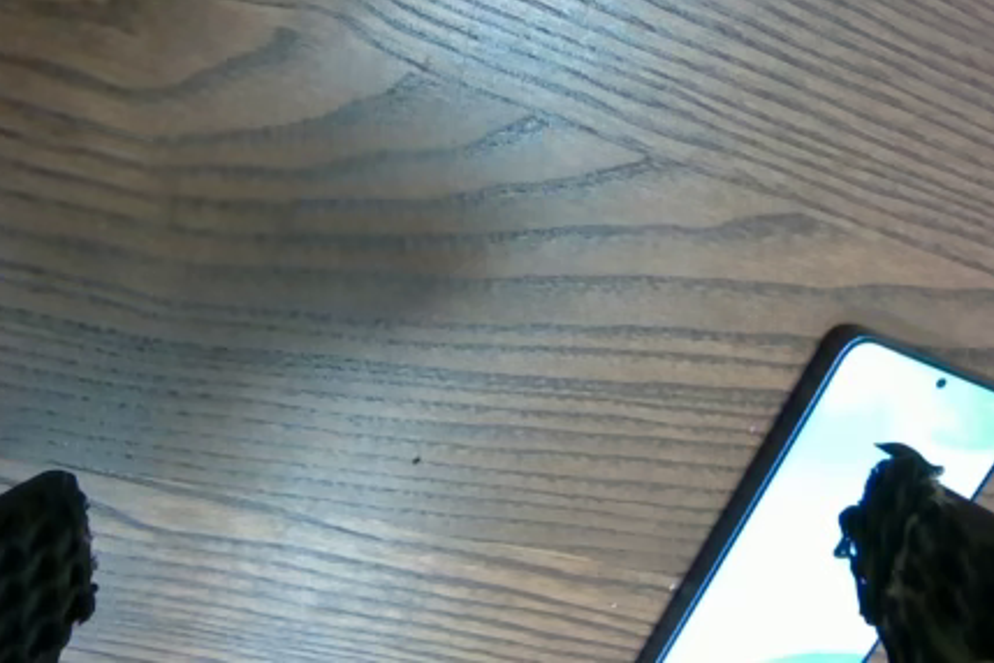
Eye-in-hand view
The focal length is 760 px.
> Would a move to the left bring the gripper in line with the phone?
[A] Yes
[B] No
B
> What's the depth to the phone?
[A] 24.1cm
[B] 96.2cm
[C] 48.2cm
A
